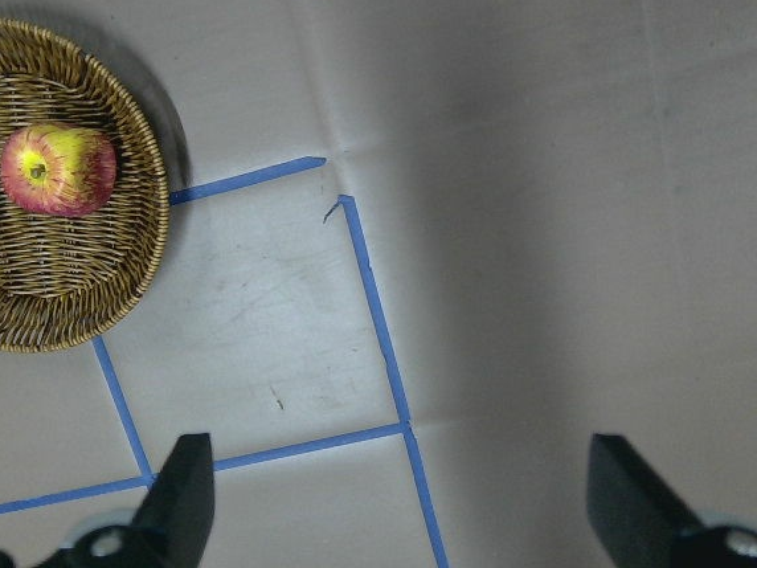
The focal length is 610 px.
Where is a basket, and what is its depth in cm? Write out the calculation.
Position in the image: (155, 197)
Edges: (39, 27), (39, 351)
Apparent span = 351 - 27 = 324 px
Physical span: about 24.2 cm
Distance = focal length * physical span / apparent span = 610 * 24.2 / 324 = 45.6 cm
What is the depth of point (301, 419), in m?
0.53
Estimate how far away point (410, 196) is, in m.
0.47
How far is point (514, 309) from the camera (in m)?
0.49
